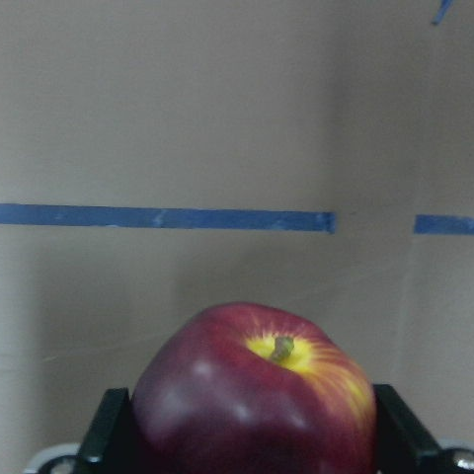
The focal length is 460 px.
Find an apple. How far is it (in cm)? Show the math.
Pixel: (251, 392)
Edges: (135, 388), (371, 388)
Size in pixels = 371 - 135 = 236 px
Actual size ≈ 7.4 cm
Distance = focal length * actual size / size in pixels = 460 * 7.4 / 236 = 14.4 cm
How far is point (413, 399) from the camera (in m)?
0.265
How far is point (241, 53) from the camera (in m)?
0.224
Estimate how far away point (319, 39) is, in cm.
22.5
